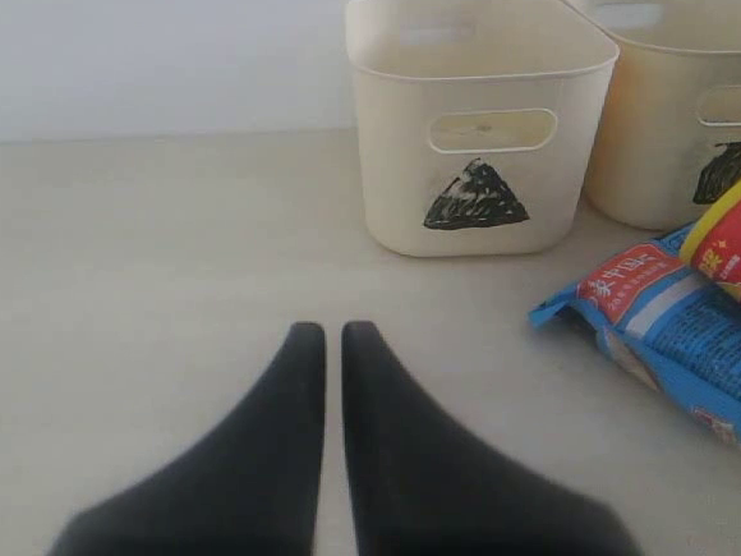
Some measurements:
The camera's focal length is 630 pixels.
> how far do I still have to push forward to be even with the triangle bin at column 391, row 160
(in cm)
about 30.5 centimetres
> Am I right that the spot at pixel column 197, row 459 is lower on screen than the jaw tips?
yes
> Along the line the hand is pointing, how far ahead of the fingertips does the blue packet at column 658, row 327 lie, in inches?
about 6.9 inches
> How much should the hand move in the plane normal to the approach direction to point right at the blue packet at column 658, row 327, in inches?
right by 6.2 inches, down by 3.5 inches
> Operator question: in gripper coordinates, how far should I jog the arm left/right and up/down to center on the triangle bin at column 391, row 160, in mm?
right by 35 millimetres, down by 37 millimetres
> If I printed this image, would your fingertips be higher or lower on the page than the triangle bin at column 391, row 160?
lower
